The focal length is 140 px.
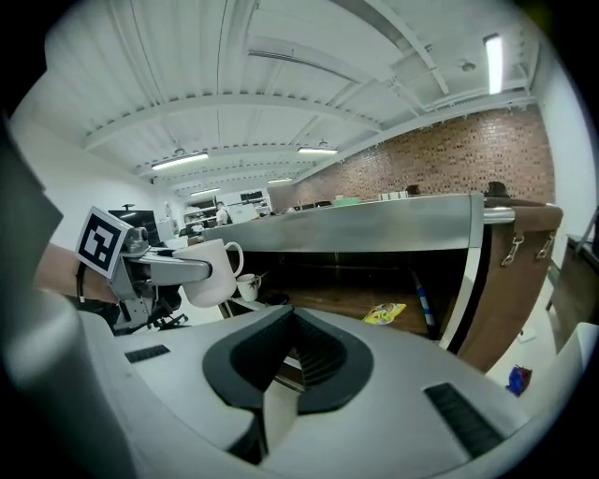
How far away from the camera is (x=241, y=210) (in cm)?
47.7

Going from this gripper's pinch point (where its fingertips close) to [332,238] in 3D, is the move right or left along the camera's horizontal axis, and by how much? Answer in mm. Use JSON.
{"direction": "right", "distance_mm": 65}

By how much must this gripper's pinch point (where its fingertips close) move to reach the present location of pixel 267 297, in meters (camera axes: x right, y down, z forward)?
(-0.117, 0.178, 0.419)

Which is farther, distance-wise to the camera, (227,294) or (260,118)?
(260,118)

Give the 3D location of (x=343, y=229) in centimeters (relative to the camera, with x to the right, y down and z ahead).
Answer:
(7.2, -1.4, 22.3)

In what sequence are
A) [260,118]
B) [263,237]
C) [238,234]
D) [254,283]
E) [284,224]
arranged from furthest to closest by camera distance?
[260,118] → [254,283] → [238,234] → [263,237] → [284,224]

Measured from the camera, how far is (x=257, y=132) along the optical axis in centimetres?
246.9

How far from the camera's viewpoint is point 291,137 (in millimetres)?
2936

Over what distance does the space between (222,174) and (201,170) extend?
0.651 m

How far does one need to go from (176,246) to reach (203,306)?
10.736 ft

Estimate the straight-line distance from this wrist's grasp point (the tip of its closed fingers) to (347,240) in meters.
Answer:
0.154

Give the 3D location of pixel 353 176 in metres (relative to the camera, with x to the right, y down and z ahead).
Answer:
(1.538, -1.757, 3.645)

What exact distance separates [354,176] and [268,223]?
13.419 ft

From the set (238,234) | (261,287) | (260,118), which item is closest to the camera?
(238,234)

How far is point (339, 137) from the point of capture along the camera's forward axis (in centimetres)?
318.7

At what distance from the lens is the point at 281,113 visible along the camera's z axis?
6.573ft

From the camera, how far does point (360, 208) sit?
0.201m

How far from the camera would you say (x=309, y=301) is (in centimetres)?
46.6

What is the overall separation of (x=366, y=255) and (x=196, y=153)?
3.126 meters

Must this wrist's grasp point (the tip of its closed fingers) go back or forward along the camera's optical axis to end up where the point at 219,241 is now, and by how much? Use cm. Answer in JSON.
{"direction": "forward", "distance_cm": 9.1}

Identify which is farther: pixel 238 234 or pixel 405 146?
pixel 405 146

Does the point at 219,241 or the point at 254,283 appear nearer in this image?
the point at 219,241

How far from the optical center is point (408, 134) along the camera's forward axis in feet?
7.148

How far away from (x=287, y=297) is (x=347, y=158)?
4.298 m

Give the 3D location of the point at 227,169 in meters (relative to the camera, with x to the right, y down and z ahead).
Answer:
(-2.163, -2.105, 3.801)

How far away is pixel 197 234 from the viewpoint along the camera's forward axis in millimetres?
3200

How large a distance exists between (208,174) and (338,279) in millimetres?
4753
